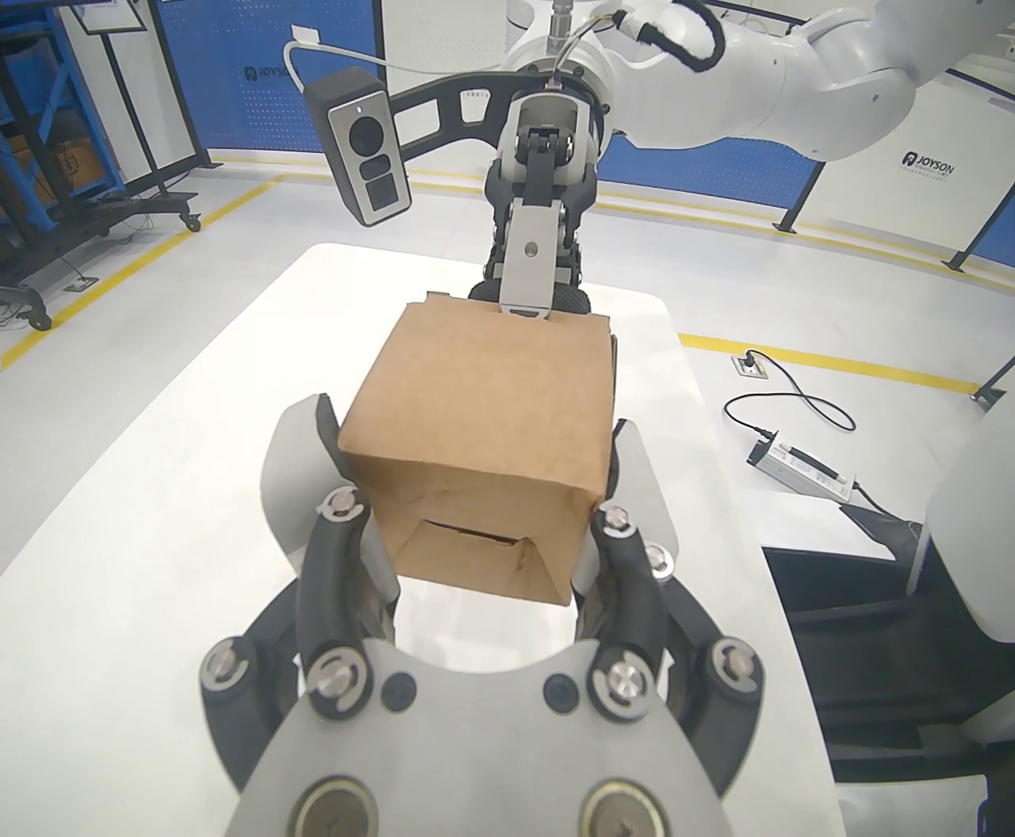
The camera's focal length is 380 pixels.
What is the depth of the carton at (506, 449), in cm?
10.4
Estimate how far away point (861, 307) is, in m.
1.919
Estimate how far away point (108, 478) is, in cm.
30.8
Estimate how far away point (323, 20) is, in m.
2.125
